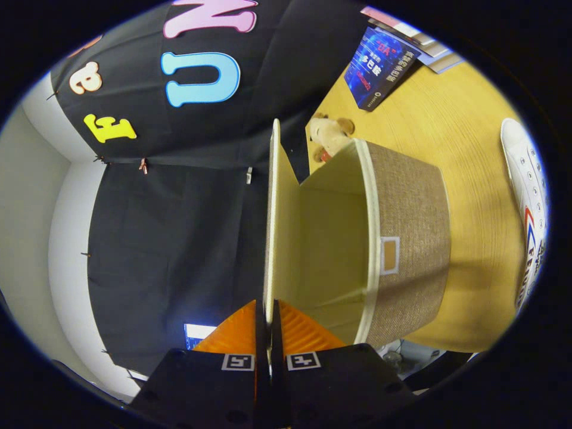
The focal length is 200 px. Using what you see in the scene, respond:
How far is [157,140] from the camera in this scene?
2.780 feet

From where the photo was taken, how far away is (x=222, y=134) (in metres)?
0.895

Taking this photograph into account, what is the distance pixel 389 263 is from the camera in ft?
0.495

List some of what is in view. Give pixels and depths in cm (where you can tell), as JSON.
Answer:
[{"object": "wooden table", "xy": [465, 143]}, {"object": "storage box", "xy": [411, 238], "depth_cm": 16.3}, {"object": "white shoe", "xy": [527, 196]}]

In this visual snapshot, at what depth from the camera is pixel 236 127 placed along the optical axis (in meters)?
0.852

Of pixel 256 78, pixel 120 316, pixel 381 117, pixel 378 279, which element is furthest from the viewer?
pixel 120 316

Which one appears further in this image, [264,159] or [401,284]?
[264,159]

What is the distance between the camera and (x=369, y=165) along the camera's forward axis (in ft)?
0.524

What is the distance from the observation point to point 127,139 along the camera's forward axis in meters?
0.763

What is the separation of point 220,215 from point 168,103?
28.35 inches

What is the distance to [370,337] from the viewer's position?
13.9cm

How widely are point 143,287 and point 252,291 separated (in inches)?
24.79

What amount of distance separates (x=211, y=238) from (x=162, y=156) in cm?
67.2

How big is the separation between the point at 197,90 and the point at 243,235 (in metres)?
0.846

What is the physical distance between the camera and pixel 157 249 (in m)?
0.888

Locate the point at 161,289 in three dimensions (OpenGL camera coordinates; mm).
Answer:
(-670, -471, -834)

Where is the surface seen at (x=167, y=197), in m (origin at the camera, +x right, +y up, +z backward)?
(-0.672, 0.119, -0.971)

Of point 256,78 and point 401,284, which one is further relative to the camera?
point 256,78
